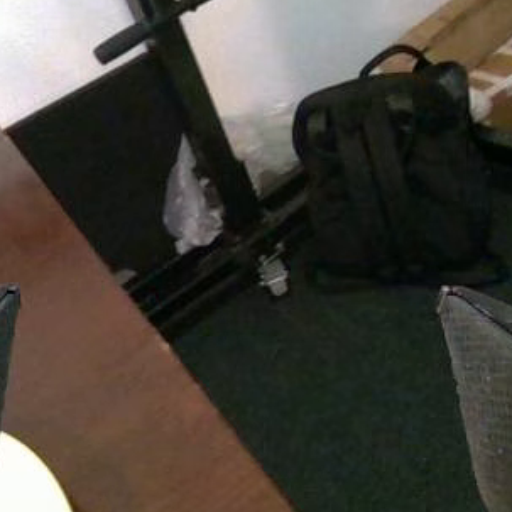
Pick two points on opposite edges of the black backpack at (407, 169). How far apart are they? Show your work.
Real size ≈ 26.0 cm
Opposite edges: (307, 183), (481, 159)
Size in pixels = √((481 − 307)² + (183 − 159)²) = 176 px
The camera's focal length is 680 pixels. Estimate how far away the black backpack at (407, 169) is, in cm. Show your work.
Depth = focal length × real size ÷ size in pixels = 680 × 26.0 ÷ 176 = 100.5 cm
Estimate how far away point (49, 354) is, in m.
0.289
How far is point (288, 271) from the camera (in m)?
1.190
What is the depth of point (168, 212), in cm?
121.8
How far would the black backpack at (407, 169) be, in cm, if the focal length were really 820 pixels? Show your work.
Depth = focal length × real size ÷ size in pixels = 820 × 26.0 ÷ 176 = 121.1 cm
